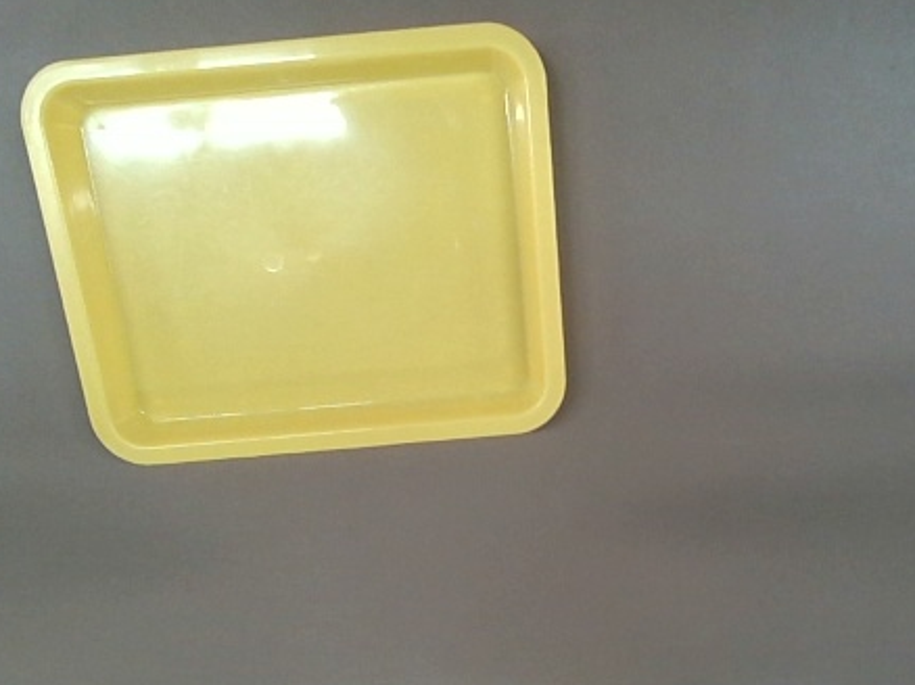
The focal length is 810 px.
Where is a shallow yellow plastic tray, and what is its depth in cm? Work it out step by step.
Pixel: (303, 230)
Opposite edges: (54, 267), (554, 223)
Apparent span = √((554 - 54)² + (267 - 223)²) = 502 px
Real span ≈ 33.3 cm
Distance = focal length · real span / apparent span = 810 · 33.3 / 502 = 53.7 cm
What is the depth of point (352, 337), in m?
0.577
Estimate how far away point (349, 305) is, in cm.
57.1
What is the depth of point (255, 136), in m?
0.539
